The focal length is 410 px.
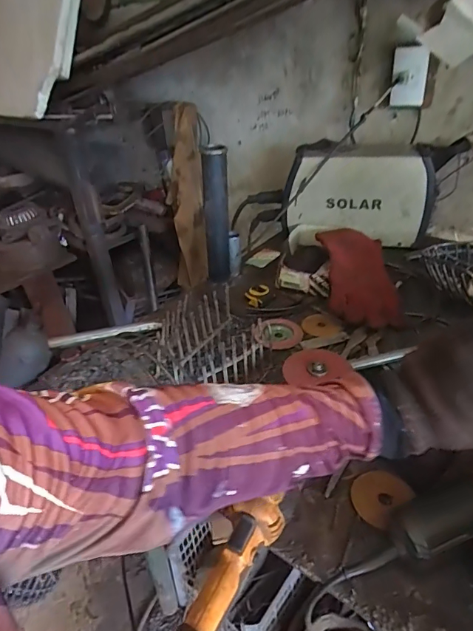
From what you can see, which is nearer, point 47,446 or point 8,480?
point 8,480

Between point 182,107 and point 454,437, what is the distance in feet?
4.90

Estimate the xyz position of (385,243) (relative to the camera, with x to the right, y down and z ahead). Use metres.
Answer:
(0.388, -0.188, 1.078)

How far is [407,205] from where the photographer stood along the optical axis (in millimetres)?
1022

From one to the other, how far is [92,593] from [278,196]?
4.297 ft

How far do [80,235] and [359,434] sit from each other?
1.33m

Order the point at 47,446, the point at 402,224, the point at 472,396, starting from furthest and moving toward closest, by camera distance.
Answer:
the point at 402,224 → the point at 472,396 → the point at 47,446

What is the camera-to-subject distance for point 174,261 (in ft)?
5.65

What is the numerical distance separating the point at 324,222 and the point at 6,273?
1041mm

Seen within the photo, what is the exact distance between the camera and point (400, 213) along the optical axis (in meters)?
1.04

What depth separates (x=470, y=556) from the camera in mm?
420

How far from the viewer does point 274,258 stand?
109.6cm

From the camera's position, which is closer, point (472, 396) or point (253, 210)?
point (472, 396)

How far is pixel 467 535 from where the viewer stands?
406 mm

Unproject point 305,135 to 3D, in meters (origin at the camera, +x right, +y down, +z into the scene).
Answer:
(0.231, -0.602, 1.383)

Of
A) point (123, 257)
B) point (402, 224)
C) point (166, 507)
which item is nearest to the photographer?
point (166, 507)

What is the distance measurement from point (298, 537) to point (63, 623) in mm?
1125

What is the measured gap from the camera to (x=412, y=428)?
0.35m

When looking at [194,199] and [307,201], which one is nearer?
[307,201]

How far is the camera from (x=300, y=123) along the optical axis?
1378mm

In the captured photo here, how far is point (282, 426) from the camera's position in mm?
332

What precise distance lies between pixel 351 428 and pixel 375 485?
212mm

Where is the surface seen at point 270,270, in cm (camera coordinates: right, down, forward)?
(8.8, -11.5, 106.4)
